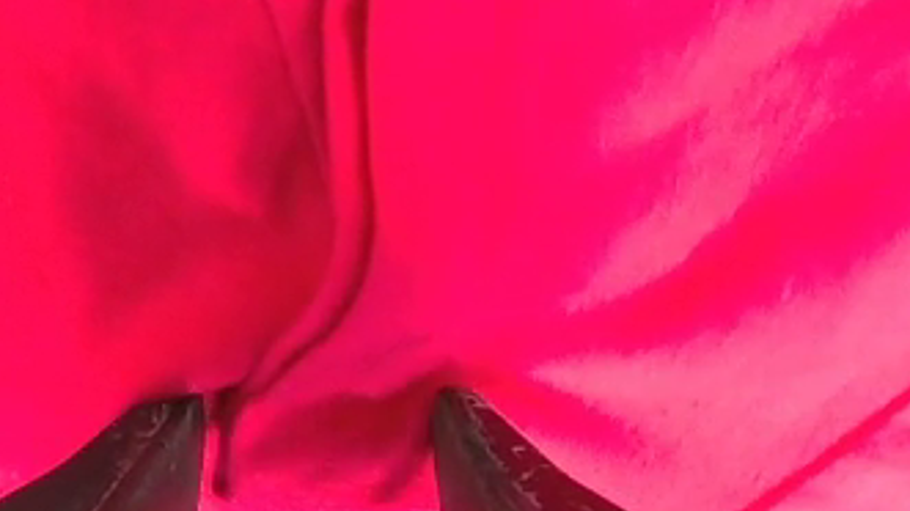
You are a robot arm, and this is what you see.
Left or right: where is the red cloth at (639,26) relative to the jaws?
right
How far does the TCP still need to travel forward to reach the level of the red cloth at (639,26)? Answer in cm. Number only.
2.0
